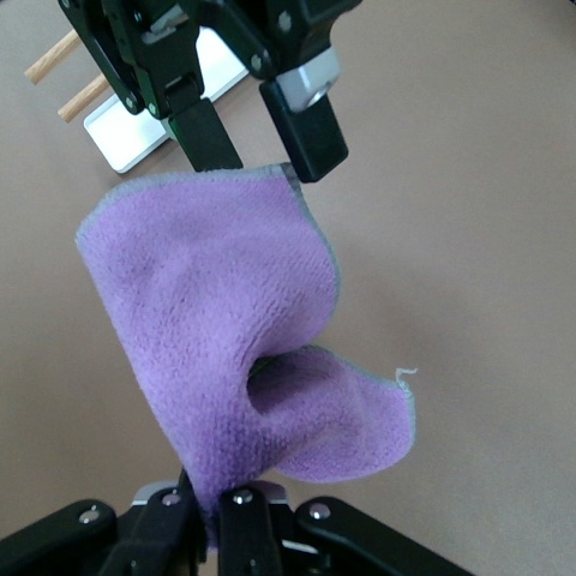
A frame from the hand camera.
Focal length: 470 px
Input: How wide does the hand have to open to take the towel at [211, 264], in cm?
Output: Just about 7.7 cm.
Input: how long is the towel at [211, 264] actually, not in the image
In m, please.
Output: I'd put the towel at [211, 264] at 0.119 m.
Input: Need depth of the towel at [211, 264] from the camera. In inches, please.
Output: 6.2 in or so.
